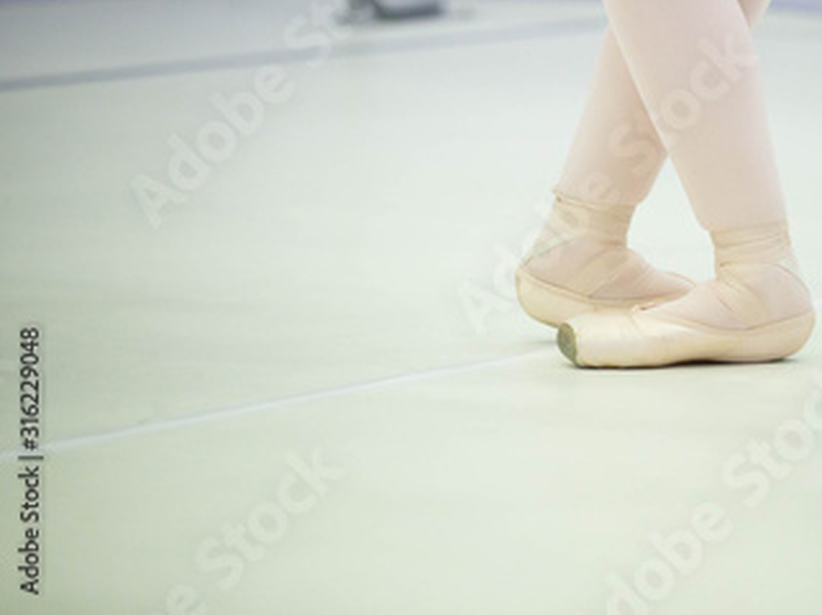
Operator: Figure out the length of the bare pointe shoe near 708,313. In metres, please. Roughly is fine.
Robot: About 0.2 meters.
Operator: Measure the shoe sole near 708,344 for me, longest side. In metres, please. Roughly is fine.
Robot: About 0.2 meters.
